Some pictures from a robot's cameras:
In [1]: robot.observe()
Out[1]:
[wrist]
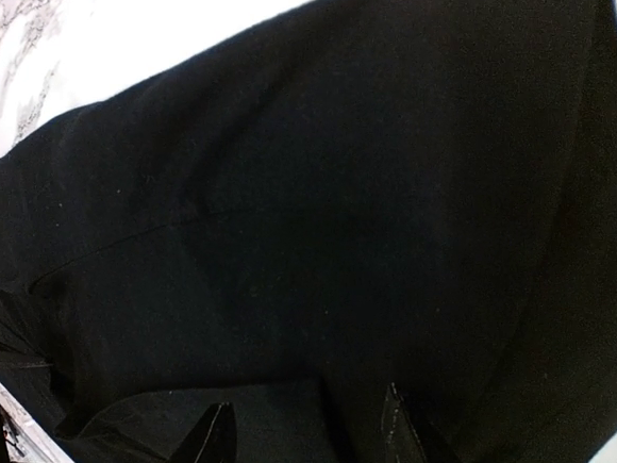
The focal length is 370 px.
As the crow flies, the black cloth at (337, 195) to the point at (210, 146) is 4 cm.
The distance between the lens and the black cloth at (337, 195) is 10 cm.
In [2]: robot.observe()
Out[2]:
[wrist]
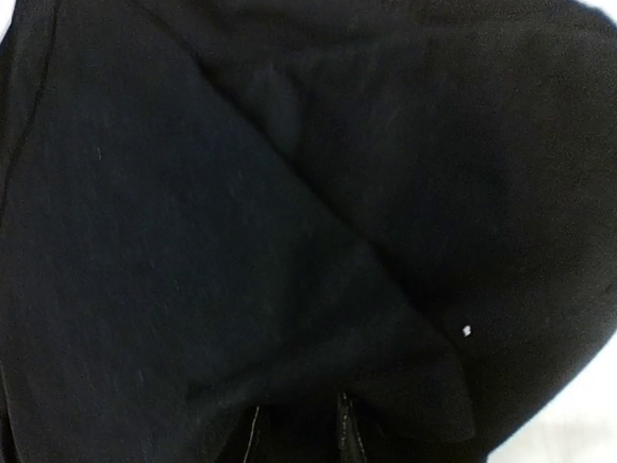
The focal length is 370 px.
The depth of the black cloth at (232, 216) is 11 cm.
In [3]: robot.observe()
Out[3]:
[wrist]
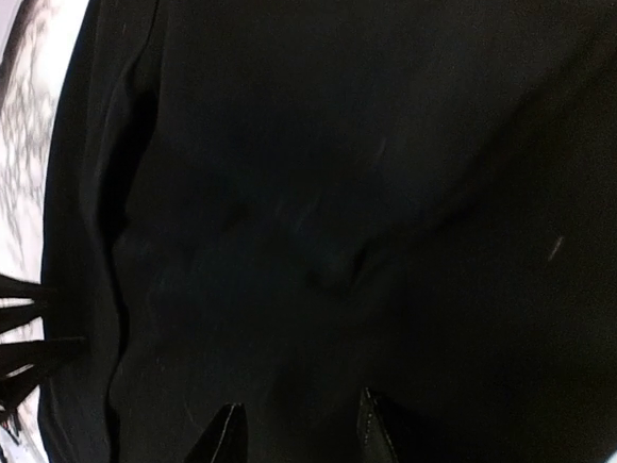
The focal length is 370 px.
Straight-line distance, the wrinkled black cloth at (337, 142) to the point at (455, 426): 9 cm.
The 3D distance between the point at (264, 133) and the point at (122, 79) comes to 9 cm.
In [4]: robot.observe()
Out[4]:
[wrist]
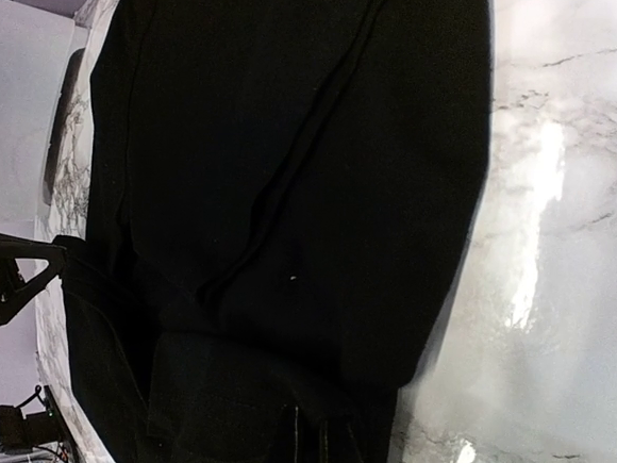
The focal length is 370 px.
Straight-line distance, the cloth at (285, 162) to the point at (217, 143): 4 cm.
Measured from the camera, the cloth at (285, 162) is 13 cm away.
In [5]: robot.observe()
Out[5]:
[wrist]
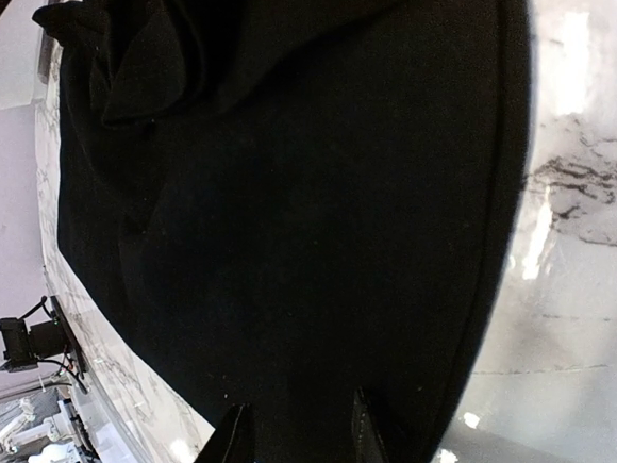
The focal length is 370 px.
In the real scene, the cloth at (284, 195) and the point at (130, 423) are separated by 35 cm, point to point.
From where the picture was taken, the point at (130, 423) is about 32 cm away.
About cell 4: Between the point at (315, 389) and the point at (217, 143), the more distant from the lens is the point at (217, 143).
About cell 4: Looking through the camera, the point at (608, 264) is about 7 cm away.
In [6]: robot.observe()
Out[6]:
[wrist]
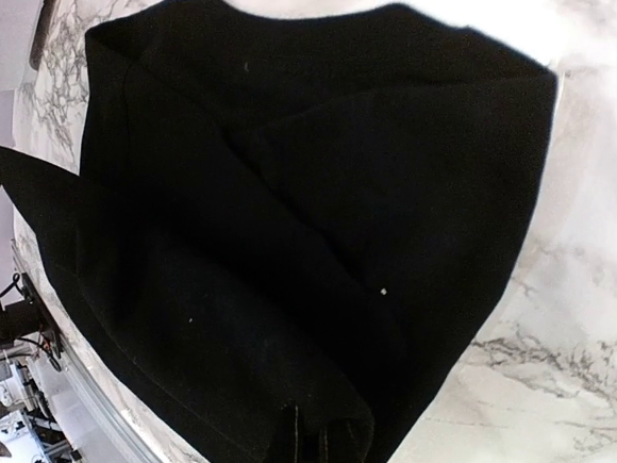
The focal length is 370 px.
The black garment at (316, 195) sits 15 cm from the camera.
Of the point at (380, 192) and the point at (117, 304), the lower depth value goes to the point at (380, 192).
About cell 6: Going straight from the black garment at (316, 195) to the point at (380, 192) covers 3 cm.
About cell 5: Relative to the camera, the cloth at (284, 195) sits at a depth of 9 cm.
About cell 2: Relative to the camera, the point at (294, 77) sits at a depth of 11 cm.
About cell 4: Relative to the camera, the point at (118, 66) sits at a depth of 23 cm.
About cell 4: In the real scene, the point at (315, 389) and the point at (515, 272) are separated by 7 cm, point to point.
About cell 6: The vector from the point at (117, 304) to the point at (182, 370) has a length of 5 cm.
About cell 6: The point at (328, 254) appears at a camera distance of 15 cm.
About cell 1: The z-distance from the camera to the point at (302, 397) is 12 cm.
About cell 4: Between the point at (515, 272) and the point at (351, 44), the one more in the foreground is the point at (515, 272).
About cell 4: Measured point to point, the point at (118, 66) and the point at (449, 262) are 26 cm apart.
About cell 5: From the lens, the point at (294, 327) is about 10 cm away.
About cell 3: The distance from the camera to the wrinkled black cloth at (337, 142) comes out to 11 cm.
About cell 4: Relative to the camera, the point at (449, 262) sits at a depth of 10 cm.
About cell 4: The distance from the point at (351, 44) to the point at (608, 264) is 10 cm.
